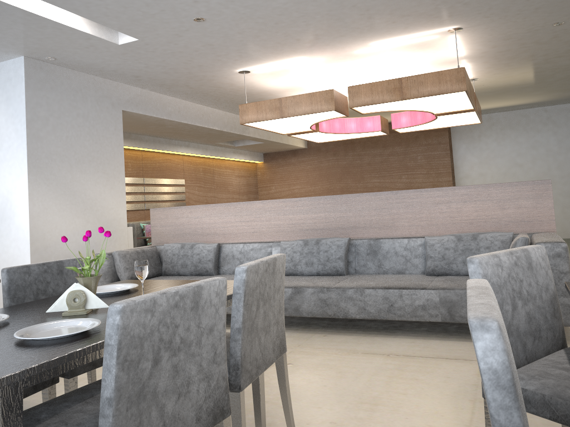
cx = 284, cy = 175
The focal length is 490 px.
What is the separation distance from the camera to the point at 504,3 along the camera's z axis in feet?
13.4

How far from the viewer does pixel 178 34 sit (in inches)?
170

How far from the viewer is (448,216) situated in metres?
3.95

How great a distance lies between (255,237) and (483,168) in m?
6.65

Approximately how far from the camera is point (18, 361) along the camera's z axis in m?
1.09

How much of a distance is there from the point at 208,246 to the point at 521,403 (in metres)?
4.06

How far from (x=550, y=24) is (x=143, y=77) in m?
4.24

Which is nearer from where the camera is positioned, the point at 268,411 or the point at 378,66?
the point at 268,411

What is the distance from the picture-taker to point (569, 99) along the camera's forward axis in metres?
8.78

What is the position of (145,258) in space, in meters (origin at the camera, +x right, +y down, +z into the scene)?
(-1.32, 0.79, 4.64)

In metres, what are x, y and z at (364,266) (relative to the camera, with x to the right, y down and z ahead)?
(0.65, 0.75, 4.02)

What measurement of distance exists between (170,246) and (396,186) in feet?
20.3

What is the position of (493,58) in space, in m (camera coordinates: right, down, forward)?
(2.44, -1.36, 5.76)

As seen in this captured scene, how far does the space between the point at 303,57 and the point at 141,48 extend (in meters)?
1.66

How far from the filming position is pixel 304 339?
3444mm

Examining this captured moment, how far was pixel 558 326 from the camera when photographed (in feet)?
5.00

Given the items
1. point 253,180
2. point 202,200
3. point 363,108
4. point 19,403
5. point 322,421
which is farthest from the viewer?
point 253,180

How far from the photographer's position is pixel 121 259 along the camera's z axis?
4.41 m

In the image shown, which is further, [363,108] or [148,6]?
[363,108]

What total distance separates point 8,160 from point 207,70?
219 cm

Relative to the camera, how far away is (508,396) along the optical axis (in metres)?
0.68

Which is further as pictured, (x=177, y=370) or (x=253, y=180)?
(x=253, y=180)

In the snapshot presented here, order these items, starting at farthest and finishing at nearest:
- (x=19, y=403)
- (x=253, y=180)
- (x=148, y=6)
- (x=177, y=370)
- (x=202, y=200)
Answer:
1. (x=253, y=180)
2. (x=202, y=200)
3. (x=148, y=6)
4. (x=177, y=370)
5. (x=19, y=403)
